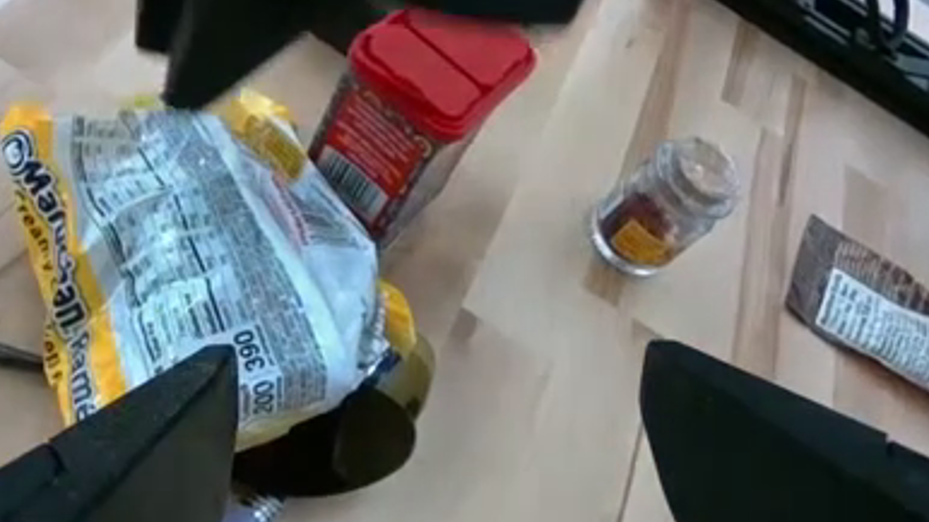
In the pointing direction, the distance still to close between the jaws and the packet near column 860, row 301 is 10 in.
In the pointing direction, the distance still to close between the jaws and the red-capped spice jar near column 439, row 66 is 6 in.
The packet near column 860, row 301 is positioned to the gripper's right.
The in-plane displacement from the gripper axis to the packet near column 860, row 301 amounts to 9 in to the right and 4 in down.
